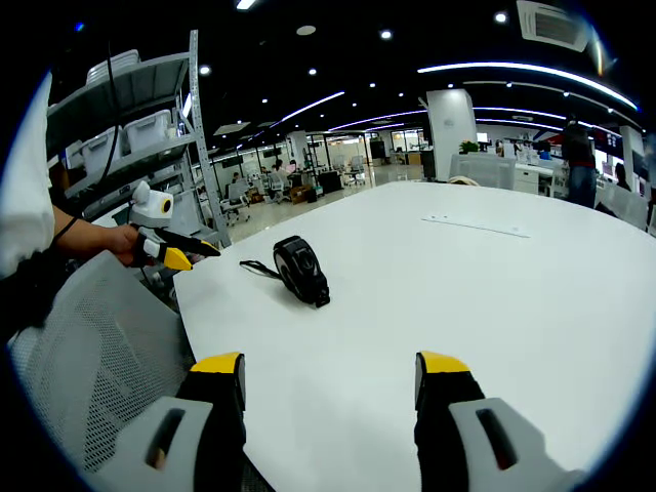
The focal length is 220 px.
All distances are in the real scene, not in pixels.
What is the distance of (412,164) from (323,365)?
6124 millimetres

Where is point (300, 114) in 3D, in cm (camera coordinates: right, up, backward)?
(-82.5, 375.9, -494.2)

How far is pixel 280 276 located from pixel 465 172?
1.239 metres

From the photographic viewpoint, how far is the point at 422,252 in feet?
1.263

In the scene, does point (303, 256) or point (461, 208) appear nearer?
point (303, 256)

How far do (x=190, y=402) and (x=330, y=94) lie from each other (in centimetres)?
550.7

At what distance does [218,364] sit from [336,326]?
0.164m

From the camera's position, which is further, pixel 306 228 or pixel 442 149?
pixel 442 149

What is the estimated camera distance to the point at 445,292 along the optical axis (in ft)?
0.885

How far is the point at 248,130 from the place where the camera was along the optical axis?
487.3 centimetres

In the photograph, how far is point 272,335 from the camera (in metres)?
0.258

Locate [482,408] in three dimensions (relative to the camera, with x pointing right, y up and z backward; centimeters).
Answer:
(7.0, -7.2, -6.2)

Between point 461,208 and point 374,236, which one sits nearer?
point 374,236

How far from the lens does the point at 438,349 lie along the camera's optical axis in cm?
19.2

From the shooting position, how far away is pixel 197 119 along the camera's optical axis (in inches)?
30.40

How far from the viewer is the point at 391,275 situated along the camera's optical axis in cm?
33.7

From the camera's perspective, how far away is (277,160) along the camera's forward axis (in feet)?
16.900
